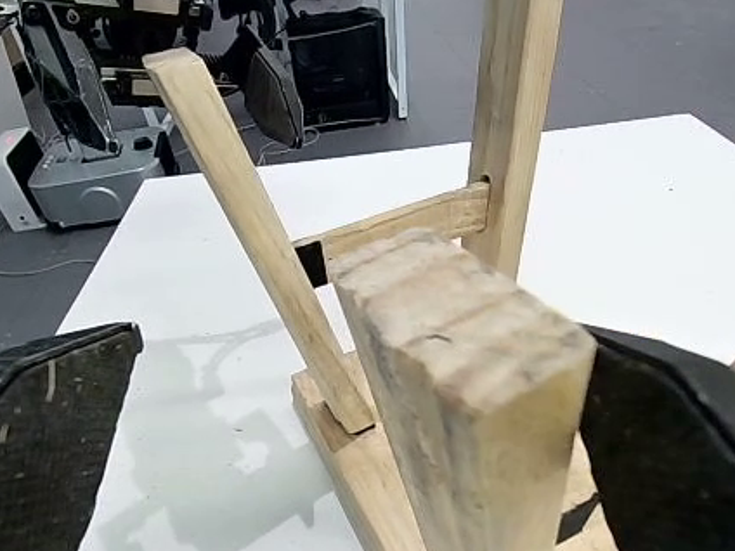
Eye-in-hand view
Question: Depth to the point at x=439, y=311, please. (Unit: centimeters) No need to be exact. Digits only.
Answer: 9

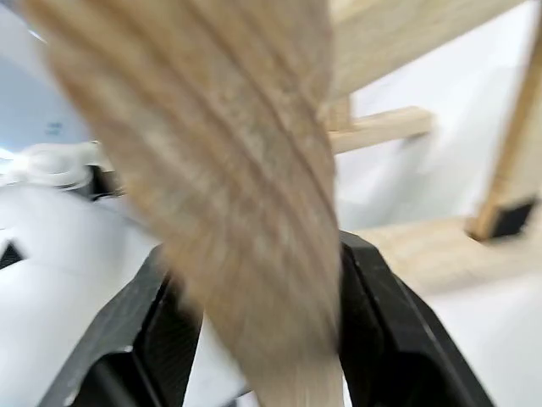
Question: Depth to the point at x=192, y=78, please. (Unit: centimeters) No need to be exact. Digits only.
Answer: 5

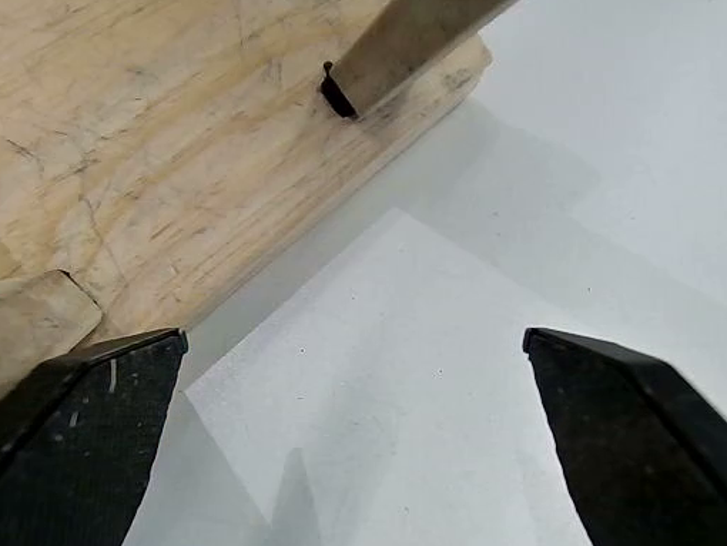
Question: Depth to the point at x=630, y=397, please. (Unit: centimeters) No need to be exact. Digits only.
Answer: 6

